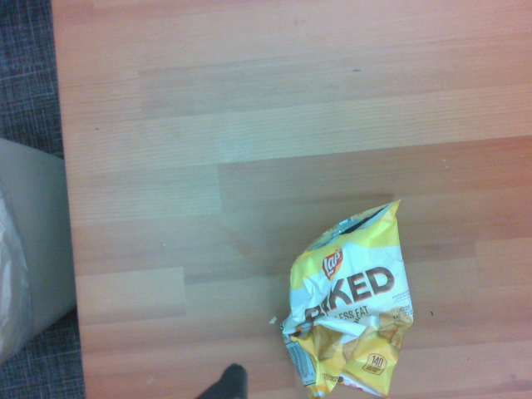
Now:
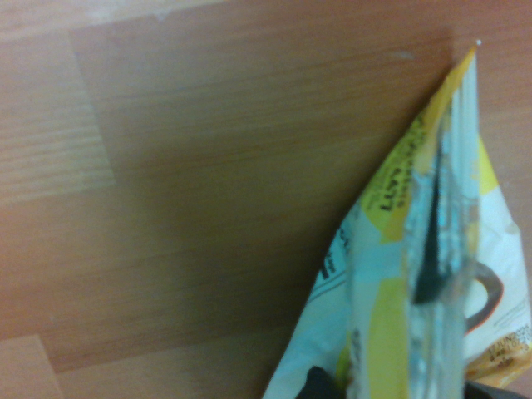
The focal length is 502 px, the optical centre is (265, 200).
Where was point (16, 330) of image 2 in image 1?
[178, 261]
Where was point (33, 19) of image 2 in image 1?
[208, 160]
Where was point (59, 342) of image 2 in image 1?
[191, 269]
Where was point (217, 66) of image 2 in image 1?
[259, 178]
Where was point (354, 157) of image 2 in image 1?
[301, 211]
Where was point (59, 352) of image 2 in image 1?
[190, 272]
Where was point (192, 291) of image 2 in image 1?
[241, 254]
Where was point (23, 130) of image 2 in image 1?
[197, 191]
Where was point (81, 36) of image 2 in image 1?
[220, 166]
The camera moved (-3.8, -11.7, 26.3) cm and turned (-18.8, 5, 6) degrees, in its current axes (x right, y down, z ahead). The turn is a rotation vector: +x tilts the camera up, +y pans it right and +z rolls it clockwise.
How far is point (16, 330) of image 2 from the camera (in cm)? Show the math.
Match in image 1: (178, 261)
Lens distortion: small
Corrected for the turn = (178, 261) rotated by (18.8, -5, -6) degrees = (129, 106)
Disparity in y = 106 - 330 = -224 px
Pixels from centre = 106 - 200 = -94 px
Depth = (focal length * move down - pixels from centre * move ahead) / disparity = (502 * (-11.7) - (-94) * 26.3) / (-224) = (-5873.4 - (-2472.2)) / (-224) = -3401.2 / (-224) = 15.2 cm
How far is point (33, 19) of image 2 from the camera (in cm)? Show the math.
Match in image 1: (208, 160)
Lens distortion: small
Corrected for the turn = (208, 160) rotated by (18.8, -5, -6) degrees = (142, -9)
Disparity in x = 142 - 33 = 109 px
Pixels from centre = 142 - 265 = -123 px
Depth = (focal length * move right - pixels from centre * move ahead) / disparity = (502 * (-3.8) - (-123) * 26.3) / 109 = (-1907.6 - (-3234.9)) / 109 = 1327.3 / 109 = 12.2 cm
